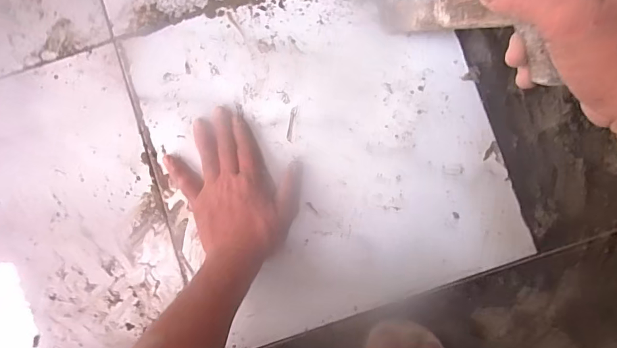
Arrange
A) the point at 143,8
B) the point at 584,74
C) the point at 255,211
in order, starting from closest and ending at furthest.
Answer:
the point at 584,74
the point at 255,211
the point at 143,8

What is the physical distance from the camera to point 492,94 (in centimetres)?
49.4

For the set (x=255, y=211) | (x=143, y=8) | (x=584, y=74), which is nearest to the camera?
(x=584, y=74)

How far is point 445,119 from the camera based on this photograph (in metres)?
0.48

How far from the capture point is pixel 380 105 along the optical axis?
47.8 centimetres

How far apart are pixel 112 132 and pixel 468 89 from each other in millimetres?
431

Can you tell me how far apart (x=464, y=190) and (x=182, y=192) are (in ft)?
1.09

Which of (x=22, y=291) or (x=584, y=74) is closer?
(x=584, y=74)

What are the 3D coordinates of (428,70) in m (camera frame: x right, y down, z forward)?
(0.146, -0.126, 0.479)

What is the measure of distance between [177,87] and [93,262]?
0.752 ft

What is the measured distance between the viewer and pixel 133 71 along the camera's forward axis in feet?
1.58

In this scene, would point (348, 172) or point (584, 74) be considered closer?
point (584, 74)

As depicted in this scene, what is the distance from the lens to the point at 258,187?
44.5 centimetres

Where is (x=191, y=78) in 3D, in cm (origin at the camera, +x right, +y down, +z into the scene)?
(-14.4, -11.7, 47.9)

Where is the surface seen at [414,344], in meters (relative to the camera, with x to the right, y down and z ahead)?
(0.126, 0.201, 0.488)

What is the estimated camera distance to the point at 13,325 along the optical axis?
0.48 m

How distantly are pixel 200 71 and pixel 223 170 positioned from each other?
12.9 cm

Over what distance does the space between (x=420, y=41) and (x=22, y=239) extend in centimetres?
53.3

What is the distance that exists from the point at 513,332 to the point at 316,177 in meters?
0.32

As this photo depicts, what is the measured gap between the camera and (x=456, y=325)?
1.674 ft

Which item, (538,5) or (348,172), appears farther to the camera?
(348,172)

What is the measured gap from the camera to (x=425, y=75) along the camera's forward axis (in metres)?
0.48

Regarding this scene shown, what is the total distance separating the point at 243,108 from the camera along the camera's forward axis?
0.47 metres
